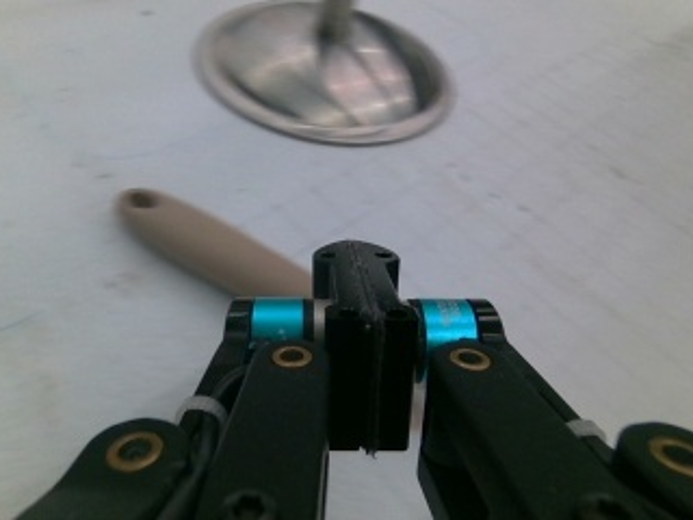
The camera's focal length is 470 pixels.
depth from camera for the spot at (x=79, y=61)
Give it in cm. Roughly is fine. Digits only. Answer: 23
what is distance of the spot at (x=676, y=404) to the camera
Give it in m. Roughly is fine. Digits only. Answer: 0.18
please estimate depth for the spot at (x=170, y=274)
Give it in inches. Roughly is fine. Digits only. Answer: 7
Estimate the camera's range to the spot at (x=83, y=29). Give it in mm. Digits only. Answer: 249
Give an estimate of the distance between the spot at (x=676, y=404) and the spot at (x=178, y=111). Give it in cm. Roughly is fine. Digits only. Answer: 24
